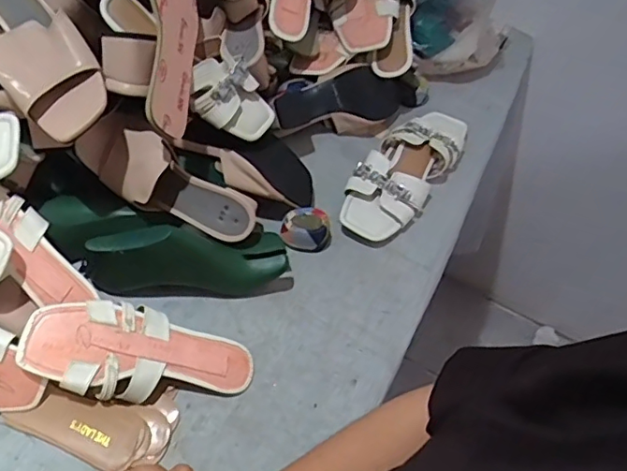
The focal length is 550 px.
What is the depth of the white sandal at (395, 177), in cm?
80.9
